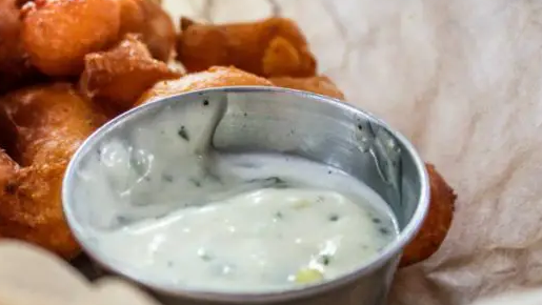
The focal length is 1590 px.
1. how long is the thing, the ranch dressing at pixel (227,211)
In real life, the ranch dressing at pixel (227,211) is about 2 inches long.
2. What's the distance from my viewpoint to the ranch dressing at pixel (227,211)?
The ranch dressing at pixel (227,211) has a depth from the camera of 11 inches.
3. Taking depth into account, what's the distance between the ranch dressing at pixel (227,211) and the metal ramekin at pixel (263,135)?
The straight-line distance between the ranch dressing at pixel (227,211) and the metal ramekin at pixel (263,135) is 1 inch.
